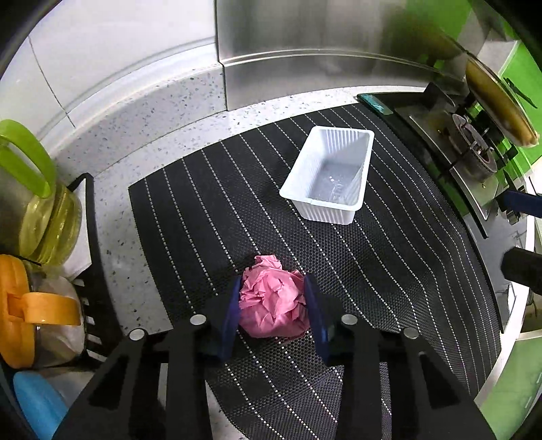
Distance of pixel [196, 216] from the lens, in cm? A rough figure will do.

approx. 15 centimeters

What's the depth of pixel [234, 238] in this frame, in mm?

approx. 151 millimeters

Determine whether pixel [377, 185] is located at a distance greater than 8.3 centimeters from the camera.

yes

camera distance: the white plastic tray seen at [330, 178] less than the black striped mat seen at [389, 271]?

no

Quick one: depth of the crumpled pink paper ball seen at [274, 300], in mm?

approx. 99 millimeters

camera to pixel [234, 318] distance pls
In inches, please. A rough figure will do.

approx. 3 inches

